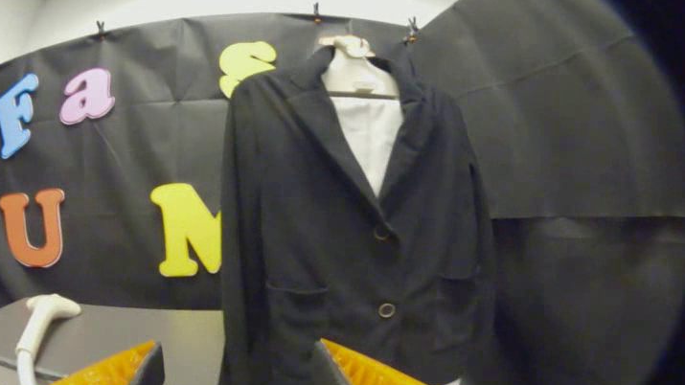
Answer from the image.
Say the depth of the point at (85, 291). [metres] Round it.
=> About 0.67 m
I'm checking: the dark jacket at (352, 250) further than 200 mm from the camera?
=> Yes
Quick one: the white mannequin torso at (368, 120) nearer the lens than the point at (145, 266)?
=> Yes
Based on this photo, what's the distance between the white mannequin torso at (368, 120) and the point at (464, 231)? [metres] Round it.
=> About 0.26 m
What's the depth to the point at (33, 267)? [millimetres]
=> About 590 mm
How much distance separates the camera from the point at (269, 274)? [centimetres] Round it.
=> About 43 cm
